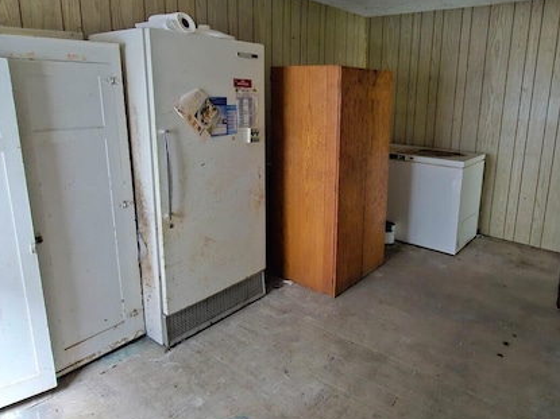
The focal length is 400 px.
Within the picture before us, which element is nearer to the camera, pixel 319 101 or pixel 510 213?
pixel 319 101

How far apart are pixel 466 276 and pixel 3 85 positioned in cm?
321

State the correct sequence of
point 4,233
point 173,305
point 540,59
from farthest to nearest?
point 540,59
point 173,305
point 4,233

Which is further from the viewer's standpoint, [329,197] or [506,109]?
[506,109]

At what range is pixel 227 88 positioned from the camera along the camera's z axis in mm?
2336

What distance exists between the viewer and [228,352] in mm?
2434

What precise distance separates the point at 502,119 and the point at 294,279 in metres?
2.48

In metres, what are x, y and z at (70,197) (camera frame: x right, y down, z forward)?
(-1.03, -0.07, 2.11)

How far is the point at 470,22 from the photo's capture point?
3463 mm

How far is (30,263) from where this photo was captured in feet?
6.59

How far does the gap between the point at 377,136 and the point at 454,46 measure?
1.58 meters

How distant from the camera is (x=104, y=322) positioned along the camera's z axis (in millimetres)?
2383

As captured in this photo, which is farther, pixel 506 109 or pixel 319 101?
pixel 506 109

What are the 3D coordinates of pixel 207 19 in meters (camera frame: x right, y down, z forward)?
(-0.51, -1.36, 2.77)

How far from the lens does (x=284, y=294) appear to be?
304 centimetres

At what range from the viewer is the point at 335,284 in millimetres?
2910

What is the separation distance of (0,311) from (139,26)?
1508 millimetres

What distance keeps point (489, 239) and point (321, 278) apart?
2014mm

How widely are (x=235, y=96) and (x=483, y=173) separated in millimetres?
2699

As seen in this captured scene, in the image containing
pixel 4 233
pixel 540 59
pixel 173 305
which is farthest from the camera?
pixel 540 59

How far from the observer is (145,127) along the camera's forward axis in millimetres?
2149

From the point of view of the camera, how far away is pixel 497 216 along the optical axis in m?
3.79

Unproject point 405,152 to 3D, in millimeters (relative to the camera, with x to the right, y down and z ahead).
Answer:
(1235, -558, 3706)
